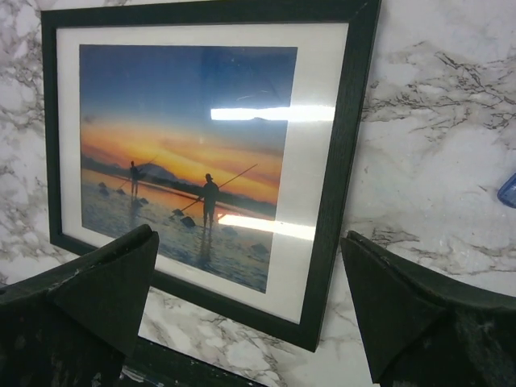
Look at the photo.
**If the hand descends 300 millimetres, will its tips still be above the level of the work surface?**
No

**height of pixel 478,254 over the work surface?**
0 millimetres

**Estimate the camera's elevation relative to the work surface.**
300 millimetres

